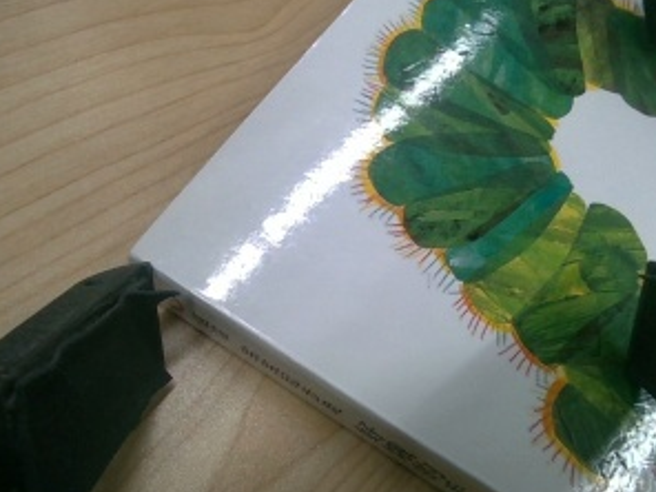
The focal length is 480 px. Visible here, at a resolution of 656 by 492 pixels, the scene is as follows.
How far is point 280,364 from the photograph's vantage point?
8.5 cm

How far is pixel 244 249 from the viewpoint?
88 mm

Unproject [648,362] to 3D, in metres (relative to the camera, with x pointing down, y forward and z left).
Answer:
(0.020, 0.080, -0.055)

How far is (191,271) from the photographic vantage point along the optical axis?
8.6 cm

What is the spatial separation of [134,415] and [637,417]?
88 mm

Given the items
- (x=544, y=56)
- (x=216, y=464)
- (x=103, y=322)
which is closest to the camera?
(x=103, y=322)

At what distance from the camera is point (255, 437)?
0.095 metres

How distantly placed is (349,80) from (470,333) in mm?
59

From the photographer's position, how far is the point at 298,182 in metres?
0.094

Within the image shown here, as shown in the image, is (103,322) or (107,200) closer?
(103,322)

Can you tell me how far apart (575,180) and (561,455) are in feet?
0.185

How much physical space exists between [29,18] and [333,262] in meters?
0.121

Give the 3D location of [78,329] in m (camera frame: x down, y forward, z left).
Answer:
(0.011, 0.066, 0.034)

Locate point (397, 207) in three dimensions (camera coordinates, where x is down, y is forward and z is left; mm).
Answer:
(-8, 95, -14)

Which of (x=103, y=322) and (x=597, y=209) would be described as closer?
(x=103, y=322)

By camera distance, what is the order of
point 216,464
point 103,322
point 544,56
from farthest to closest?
1. point 544,56
2. point 216,464
3. point 103,322

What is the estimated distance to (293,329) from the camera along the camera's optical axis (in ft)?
0.275

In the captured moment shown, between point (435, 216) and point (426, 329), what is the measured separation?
0.023 m

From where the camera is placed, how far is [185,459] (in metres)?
0.090

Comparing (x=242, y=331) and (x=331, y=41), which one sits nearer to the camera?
(x=242, y=331)

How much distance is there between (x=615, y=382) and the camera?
0.288ft

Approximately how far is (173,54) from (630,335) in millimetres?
140

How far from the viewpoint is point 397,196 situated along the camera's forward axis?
9.6 centimetres
